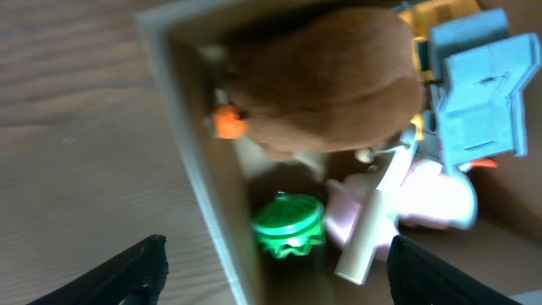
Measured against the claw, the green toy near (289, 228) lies right.
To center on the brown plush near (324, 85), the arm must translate right.
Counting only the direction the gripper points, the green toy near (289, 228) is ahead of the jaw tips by 3 inches.
